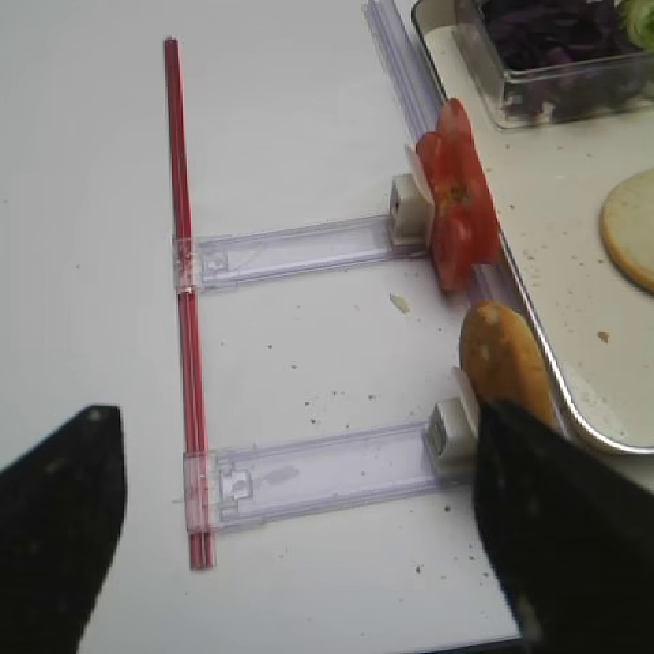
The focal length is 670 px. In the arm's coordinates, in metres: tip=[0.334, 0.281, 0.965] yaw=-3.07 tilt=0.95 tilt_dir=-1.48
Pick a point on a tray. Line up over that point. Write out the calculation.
Tray: at (646, 391)
Going straight down, the gripper lands at: (310, 619)
Error right in the image ≈ 0.174 m
Error up in the image ≈ 0.102 m
Image right, in the arm's axes = (cos(yaw), sin(yaw)) = (cos(-3.07), sin(-3.07)) = (-0.997, -0.072)
Image up, in the arm's axes = (-sin(yaw), cos(yaw)) = (0.072, -0.997)
Move = error right × image right + error up × image up = 0.174 × (-0.997, -0.072) + 0.102 × (0.072, -0.997) = (-0.166, -0.114) m
Target = tip + move = (0.334, 0.281) + (-0.166, -0.114) = (0.168, 0.167) m
Length of the move = √((-0.166)² + (-0.114)²) = 0.201 m
Lined up already (within 0.02 m)? 0.201 ≥ 0.02, so no
